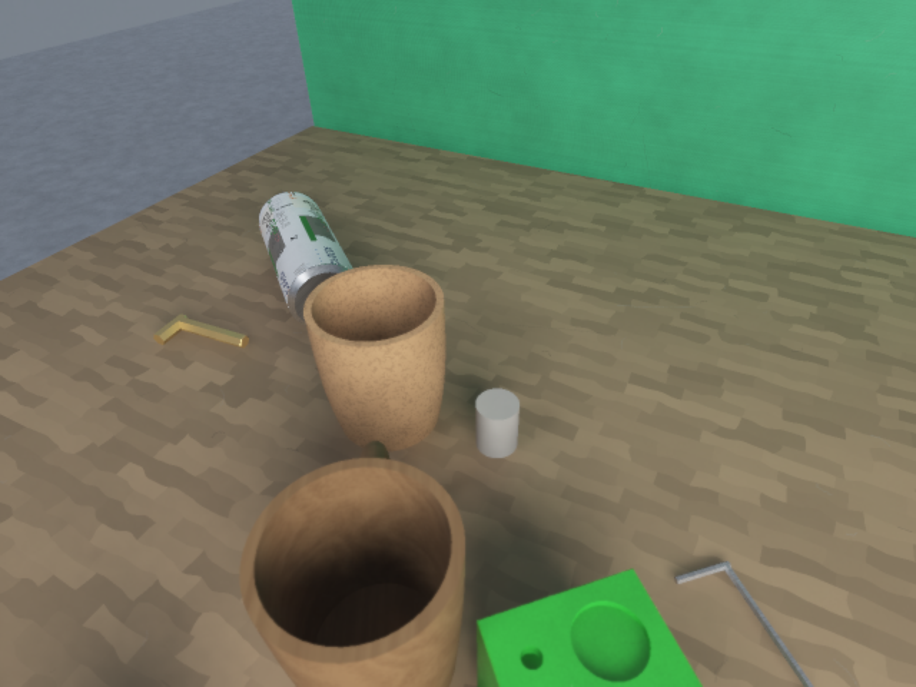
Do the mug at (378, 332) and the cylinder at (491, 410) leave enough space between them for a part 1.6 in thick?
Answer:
no
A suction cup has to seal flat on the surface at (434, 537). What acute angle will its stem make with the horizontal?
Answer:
3 deg
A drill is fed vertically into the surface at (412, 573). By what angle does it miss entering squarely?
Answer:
85 deg
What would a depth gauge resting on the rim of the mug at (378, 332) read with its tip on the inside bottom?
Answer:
3.1 in
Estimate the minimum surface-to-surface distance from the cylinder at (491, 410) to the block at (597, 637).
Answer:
4.3 in
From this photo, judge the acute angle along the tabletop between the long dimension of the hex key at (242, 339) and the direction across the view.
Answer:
23 deg
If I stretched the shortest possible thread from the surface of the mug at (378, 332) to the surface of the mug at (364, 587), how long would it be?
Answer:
1.5 in
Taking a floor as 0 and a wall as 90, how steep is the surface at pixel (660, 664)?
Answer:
0 deg
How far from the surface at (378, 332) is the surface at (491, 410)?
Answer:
3.5 in
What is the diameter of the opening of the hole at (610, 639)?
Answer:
1.0 in
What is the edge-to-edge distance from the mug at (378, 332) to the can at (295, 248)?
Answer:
1.8 in
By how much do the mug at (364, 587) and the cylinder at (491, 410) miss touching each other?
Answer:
2.5 in
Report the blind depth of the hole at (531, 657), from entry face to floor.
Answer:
0.2 in
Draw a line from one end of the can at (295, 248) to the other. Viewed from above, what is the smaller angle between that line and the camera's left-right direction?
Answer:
66 deg
